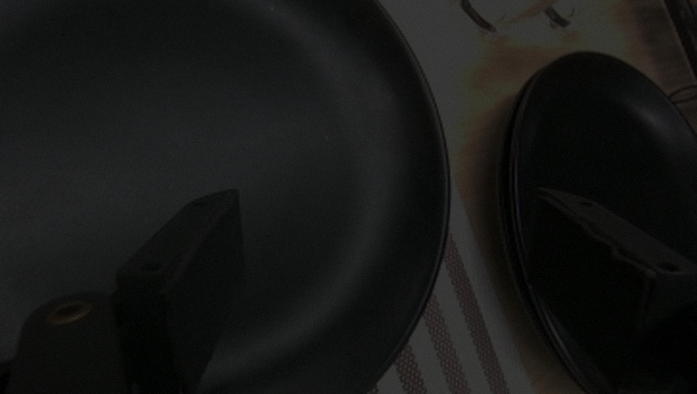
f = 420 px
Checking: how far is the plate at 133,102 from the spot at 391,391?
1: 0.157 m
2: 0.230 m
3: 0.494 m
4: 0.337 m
1: 0.157 m
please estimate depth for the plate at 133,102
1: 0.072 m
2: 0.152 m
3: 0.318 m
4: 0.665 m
2: 0.152 m
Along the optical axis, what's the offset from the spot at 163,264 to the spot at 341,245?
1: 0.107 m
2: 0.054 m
1: 0.107 m
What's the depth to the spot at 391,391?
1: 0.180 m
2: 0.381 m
1: 0.180 m
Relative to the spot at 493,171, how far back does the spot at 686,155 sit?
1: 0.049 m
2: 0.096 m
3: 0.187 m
1: 0.049 m
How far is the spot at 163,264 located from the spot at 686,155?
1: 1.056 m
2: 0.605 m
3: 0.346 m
3: 0.346 m
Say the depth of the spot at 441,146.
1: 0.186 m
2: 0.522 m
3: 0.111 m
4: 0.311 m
1: 0.186 m
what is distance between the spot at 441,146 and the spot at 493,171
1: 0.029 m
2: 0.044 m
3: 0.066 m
3: 0.066 m
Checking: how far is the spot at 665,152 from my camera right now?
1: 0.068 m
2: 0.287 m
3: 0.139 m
2: 0.287 m
